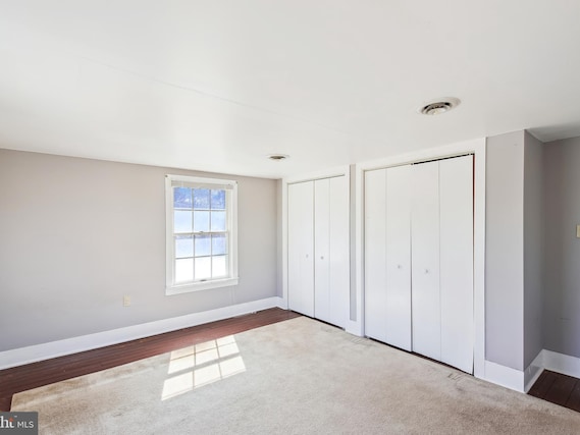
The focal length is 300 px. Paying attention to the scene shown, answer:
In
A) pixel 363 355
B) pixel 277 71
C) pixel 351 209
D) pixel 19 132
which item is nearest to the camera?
pixel 277 71

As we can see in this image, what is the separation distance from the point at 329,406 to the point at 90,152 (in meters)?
3.37

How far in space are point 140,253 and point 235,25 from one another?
11.2 ft

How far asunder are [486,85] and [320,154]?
189 centimetres

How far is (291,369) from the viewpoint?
294cm

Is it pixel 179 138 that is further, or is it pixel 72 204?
pixel 72 204

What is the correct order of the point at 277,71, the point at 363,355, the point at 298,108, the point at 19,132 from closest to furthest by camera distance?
the point at 277,71
the point at 298,108
the point at 19,132
the point at 363,355

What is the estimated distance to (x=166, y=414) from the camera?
2279 millimetres

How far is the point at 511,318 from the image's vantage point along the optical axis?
2.56 m

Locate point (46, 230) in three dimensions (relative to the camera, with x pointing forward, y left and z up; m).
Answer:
(3.29, 2.61, -0.14)

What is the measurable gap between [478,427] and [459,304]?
111cm

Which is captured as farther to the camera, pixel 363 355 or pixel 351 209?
pixel 351 209

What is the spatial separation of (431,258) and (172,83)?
283cm

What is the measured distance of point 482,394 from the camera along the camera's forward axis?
2.47 meters

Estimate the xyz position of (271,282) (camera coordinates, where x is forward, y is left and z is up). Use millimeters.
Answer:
(5231, 315, -1121)

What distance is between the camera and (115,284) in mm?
3711

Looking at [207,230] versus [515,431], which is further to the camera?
[207,230]

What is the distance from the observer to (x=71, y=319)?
3.43 m

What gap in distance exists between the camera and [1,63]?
1.43 m

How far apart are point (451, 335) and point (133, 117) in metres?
3.41

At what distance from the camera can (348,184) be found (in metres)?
3.98

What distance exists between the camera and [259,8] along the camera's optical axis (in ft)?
3.54

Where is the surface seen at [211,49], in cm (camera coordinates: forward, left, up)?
(133, 34, 74)
